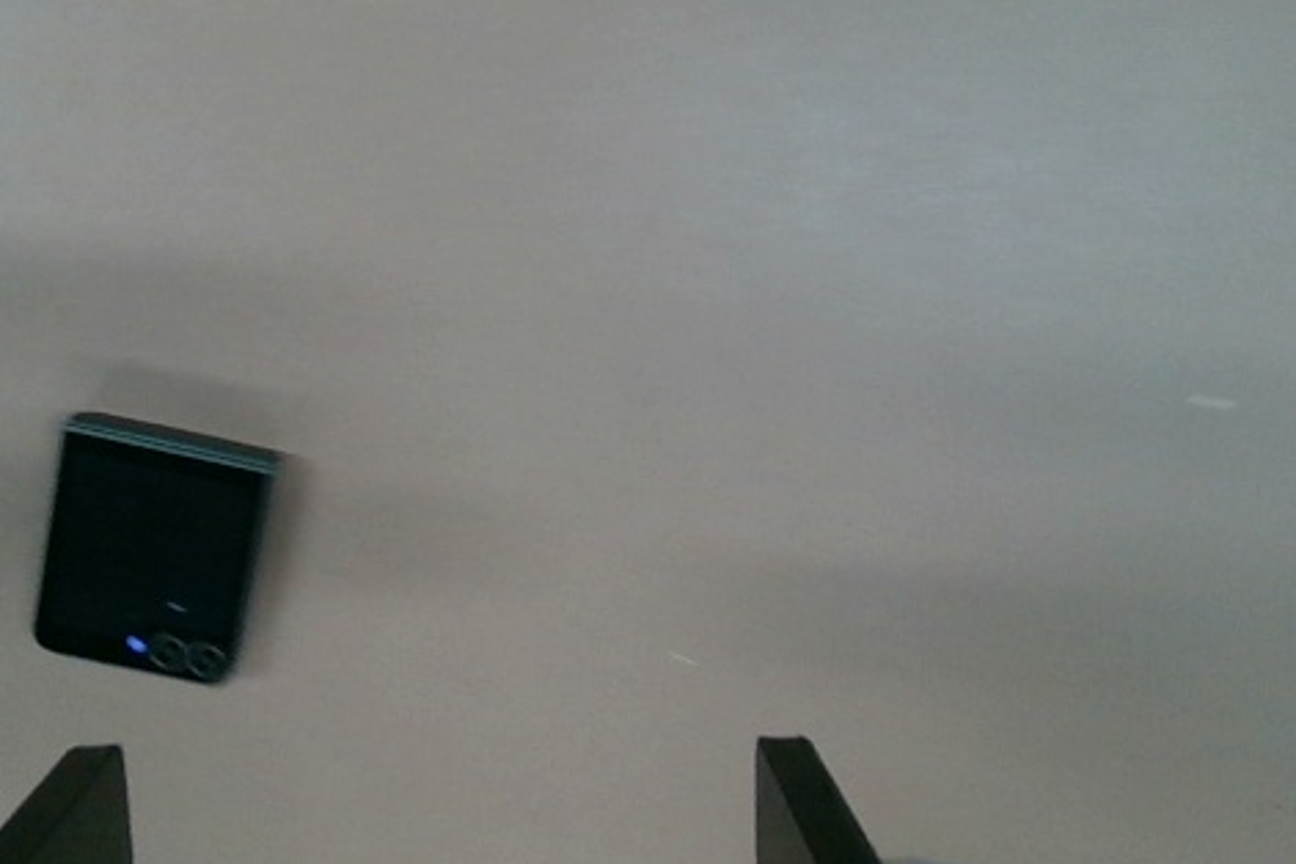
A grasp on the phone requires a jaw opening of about 71 mm.
